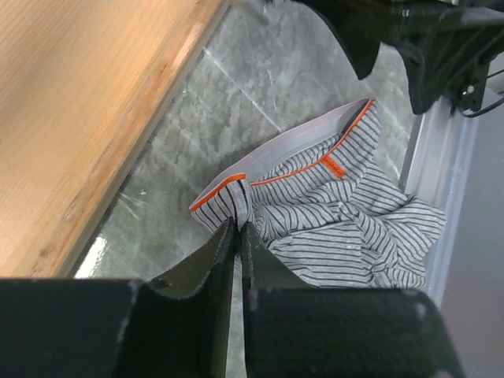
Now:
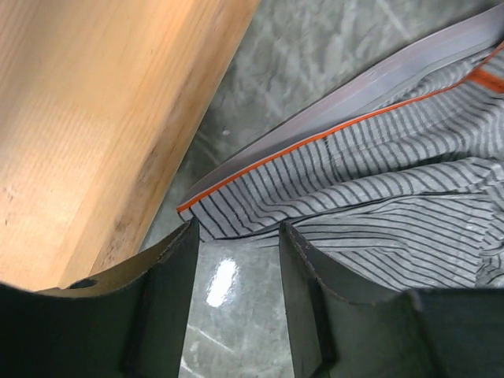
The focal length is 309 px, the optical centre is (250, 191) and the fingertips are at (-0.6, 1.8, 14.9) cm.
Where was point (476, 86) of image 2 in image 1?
[324, 168]
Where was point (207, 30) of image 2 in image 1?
[121, 120]
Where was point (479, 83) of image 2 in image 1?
[327, 167]
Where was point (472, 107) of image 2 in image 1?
[321, 184]
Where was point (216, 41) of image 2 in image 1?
[127, 126]
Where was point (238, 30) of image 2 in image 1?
[142, 120]
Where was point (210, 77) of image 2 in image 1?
[122, 148]
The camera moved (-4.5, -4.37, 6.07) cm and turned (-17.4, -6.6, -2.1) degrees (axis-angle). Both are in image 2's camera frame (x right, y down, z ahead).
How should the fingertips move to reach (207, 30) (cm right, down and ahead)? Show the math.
Same point in image 1: (121, 120)
Lens distortion: small
Without the rotation = (121, 120) rotated by (17.4, 6.6, 2.1) degrees = (152, 11)
Disparity in x = 152 - 207 = -55 px
Pixels from centre = 152 - 250 = -98 px
Depth = (focal length × move right - pixels from centre × move ahead) / disparity = (309 × (-4.5) - (-98) × 6.07) / (-55) = (-1390.5 - (-594.86)) / (-55) = -795.64 / (-55) = 14.5 cm
Right of the camera = (x - centre x) × depth / focal length = (207 - 250) × 14.5 / 309 = -2.0 cm
Down from the camera = (y - centre y) × depth / focal length = (30 - 191) × 14.5 / 309 = -7.6 cm
From the fingertips = (right, down, depth) - fingertips = (-2.0, -7.6, 14.5) - (-0.6, 1.8, 14.9) = (-1.4, -9.4, -0.4) cm
Would closing now pinch that exact spot? no
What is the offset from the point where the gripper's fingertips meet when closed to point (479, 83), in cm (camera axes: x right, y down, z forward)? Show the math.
Same point in image 1: (327, 167)
Lens distortion: small
Without the rotation = (327, 167) rotated by (17.4, 6.6, 2.1) degrees = (377, 68)
Disparity in x = 377 - 479 = -102 px
Pixels from centre = 377 - 250 = 127 px
Depth = (focal length × move right - pixels from centre × move ahead) / disparity = (309 × (-4.5) - 127 × 6.07) / (-102) = (-1390.5 - 770.89) / (-102) = -2161.39 / (-102) = 21.2 cm
Right of the camera ≈ 15.9 cm
Down from the camera ≈ -7.5 cm
From the fingertips = (right, down, depth) - fingertips = (15.9, -7.5, 21.2) - (-0.6, 1.8, 14.9) = (16.5, -9.3, 6.3) cm
Would closing now pinch that exact spot? no
